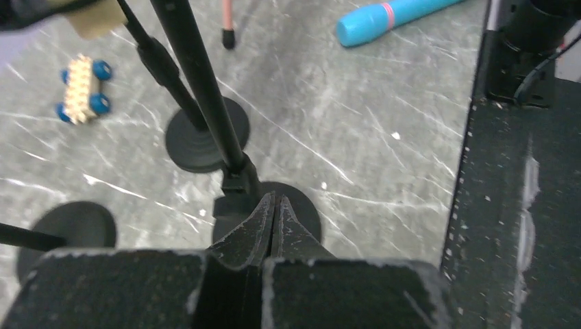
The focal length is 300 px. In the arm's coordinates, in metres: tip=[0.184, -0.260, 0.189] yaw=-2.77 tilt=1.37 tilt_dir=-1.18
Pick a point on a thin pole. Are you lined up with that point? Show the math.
Thin pole: at (174, 13)
Going straight down, the gripper lands at: (304, 261)
Error right in the picture ≈ -0.024 m
Error up in the picture ≈ 0.040 m
Picture right, in the arm's axes = (cos(yaw), sin(yaw)) = (cos(-2.77), sin(-2.77)) = (-0.932, -0.363)
Picture up, in the arm's axes = (-sin(yaw), cos(yaw)) = (0.363, -0.932)
Move = error right × picture right + error up × picture up = -0.024 × (-0.932, -0.363) + 0.040 × (0.363, -0.932) = (0.037, -0.029) m
New position = tip + move = (0.184, -0.260) + (0.037, -0.029) = (0.221, -0.289) m
Length of the move = √(0.037² + (-0.029)²) = 0.047 m
Lined up (within 0.02 m)? 0.047 ≥ 0.02, so no
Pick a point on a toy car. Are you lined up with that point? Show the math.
Toy car: at (85, 104)
Going straight down, the gripper lands at: (304, 261)
Error right in the picture ≈ -0.290 m
Error up in the picture ≈ 0.201 m
Picture right, in the arm's axes = (cos(yaw), sin(yaw)) = (cos(-2.77), sin(-2.77)) = (-0.932, -0.363)
Picture up, in the arm's axes = (-sin(yaw), cos(yaw)) = (0.363, -0.932)
Move = error right × picture right + error up × picture up = -0.290 × (-0.932, -0.363) + 0.201 × (0.363, -0.932) = (0.343, -0.082) m
New position = tip + move = (0.184, -0.260) + (0.343, -0.082) = (0.527, -0.342) m
Length of the move = √(0.343² + (-0.082)²) = 0.353 m
Lined up (within 0.02 m)? 0.353 ≥ 0.02, so no
